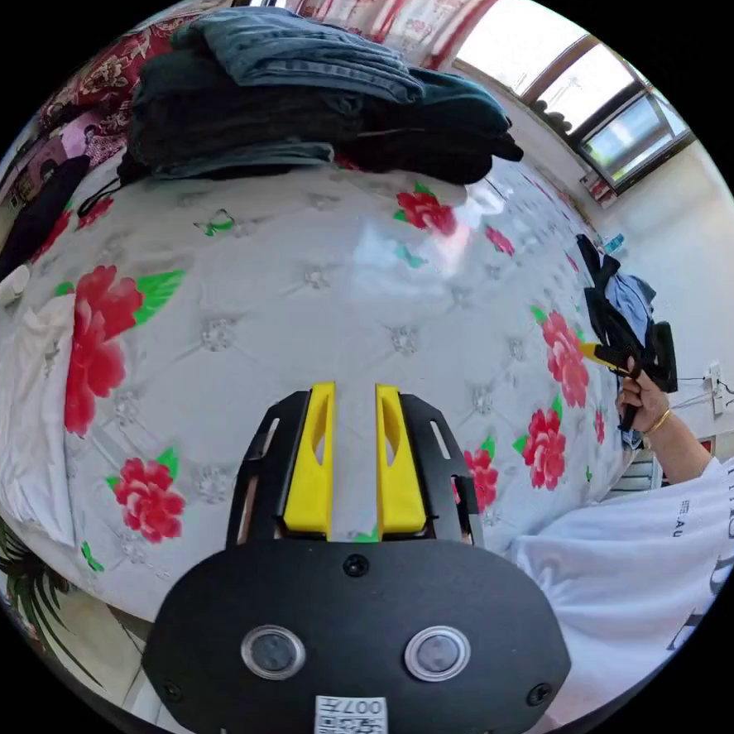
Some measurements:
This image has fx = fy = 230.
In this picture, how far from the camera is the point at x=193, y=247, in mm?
Looks like 231 millimeters.
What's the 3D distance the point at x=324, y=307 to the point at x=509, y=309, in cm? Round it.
Roughly 33 centimeters.
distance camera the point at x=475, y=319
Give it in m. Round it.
About 0.34 meters from the camera.
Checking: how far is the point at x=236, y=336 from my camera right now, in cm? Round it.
I'd estimate 22 centimeters.
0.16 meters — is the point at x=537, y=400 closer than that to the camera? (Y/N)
N
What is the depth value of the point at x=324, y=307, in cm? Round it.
The point at x=324, y=307 sits about 26 centimeters away.
